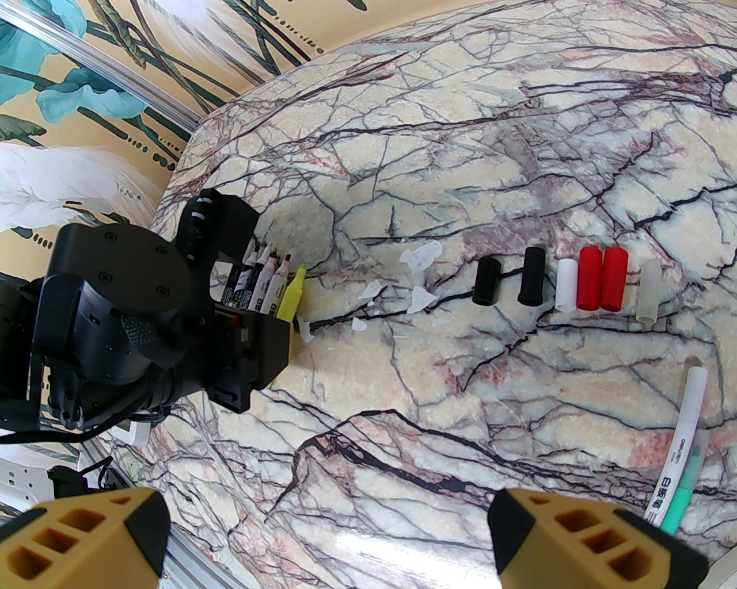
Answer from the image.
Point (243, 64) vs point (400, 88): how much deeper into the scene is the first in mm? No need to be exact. Point (243, 64) sits 230 millimeters further back.
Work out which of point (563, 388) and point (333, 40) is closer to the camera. Point (563, 388) is closer.
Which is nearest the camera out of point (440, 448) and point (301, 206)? Point (440, 448) is closer.
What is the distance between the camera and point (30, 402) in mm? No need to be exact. Estimated at 142 millimeters.
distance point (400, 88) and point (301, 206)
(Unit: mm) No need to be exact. Around 177 millimeters, point to point.
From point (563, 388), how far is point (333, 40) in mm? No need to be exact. 590 millimeters
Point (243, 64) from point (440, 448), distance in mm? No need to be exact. It's about 700 millimeters.
